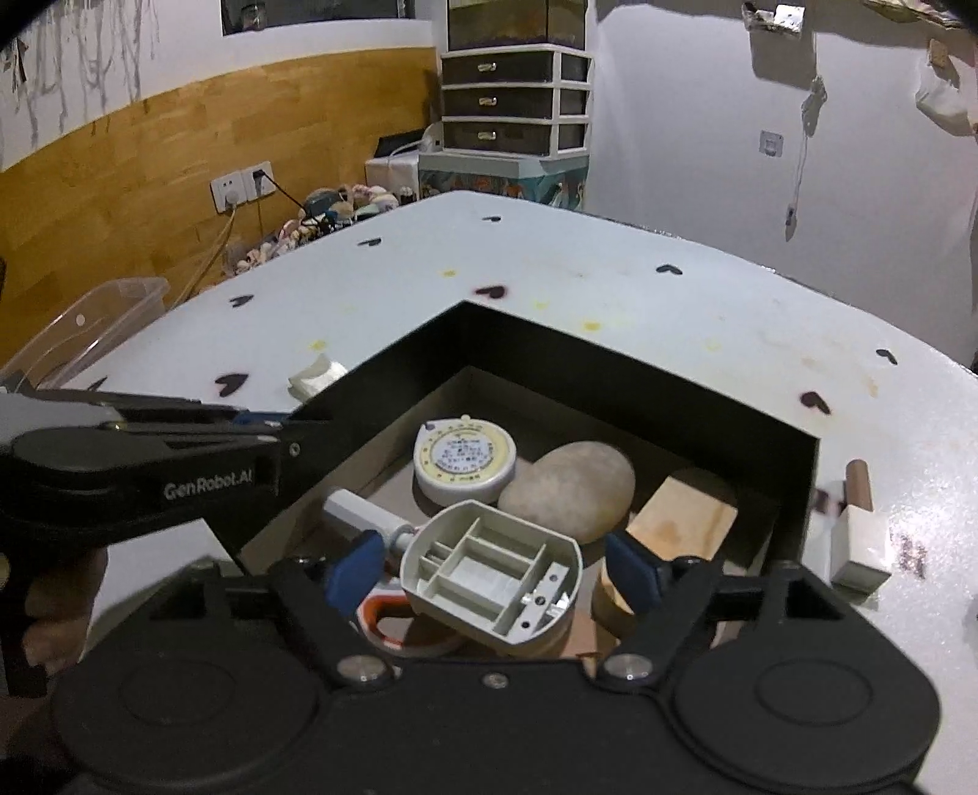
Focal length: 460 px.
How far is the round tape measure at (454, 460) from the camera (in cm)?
22.8
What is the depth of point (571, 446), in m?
0.215
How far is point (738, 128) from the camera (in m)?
0.763
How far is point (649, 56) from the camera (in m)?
0.774
